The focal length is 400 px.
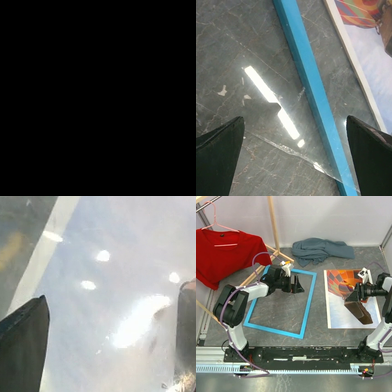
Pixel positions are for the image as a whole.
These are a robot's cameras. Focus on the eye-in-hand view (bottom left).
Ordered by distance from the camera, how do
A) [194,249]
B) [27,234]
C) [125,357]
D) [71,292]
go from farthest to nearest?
[27,234]
[71,292]
[125,357]
[194,249]

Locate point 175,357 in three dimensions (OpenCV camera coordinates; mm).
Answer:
(39, 32, 199)

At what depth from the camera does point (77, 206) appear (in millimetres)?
241

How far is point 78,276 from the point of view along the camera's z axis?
249mm

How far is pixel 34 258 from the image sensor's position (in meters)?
0.282

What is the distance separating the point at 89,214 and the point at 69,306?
62 millimetres

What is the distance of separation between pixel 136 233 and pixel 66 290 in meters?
0.071

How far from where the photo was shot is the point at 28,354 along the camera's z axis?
122 millimetres

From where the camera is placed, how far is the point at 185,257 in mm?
187

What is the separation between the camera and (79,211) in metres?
0.240

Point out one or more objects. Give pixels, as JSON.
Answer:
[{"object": "clear glazing sheet", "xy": [127, 223]}]

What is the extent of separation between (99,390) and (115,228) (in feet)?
0.326

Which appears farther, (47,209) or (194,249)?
(47,209)

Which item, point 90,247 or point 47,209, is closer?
point 90,247

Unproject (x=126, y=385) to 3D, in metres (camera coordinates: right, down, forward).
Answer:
(0.017, 0.051, 0.228)

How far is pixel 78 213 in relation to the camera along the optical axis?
241 mm

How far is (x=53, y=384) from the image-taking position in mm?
283

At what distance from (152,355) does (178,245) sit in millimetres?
61
